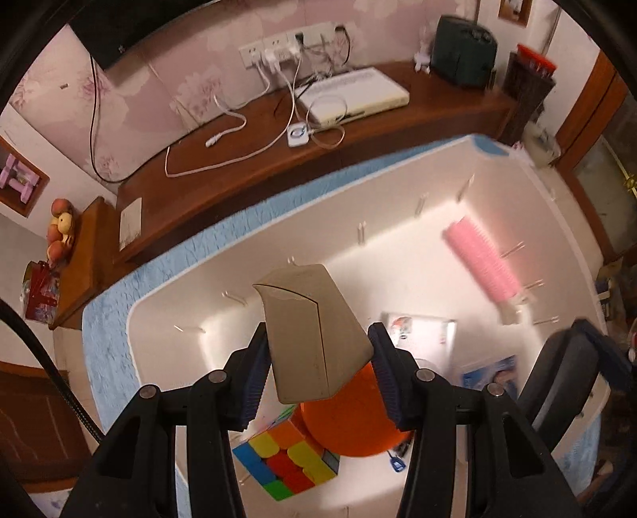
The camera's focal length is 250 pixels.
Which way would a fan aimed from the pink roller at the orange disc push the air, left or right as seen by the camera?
left
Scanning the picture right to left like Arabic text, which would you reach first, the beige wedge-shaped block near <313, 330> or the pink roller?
the pink roller
